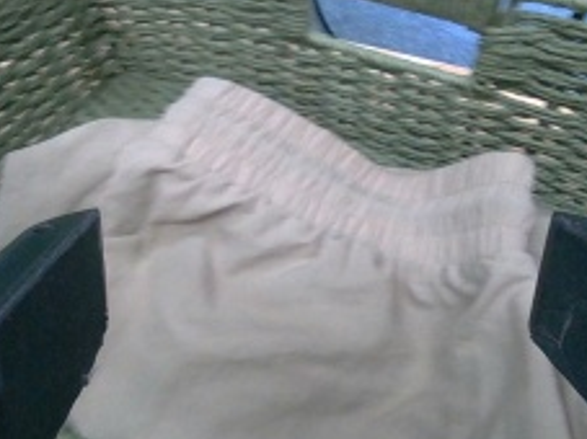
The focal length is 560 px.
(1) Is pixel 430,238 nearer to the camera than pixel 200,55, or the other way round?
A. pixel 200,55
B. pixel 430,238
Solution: B
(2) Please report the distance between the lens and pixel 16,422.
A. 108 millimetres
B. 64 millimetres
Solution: B
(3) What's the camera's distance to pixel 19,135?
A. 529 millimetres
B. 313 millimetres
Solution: B
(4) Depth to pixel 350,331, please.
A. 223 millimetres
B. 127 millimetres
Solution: A
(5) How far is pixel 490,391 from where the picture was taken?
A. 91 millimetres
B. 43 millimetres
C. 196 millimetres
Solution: C
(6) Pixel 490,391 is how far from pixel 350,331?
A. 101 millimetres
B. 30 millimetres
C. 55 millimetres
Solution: C
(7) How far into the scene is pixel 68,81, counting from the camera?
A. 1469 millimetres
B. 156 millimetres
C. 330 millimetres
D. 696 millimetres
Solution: C
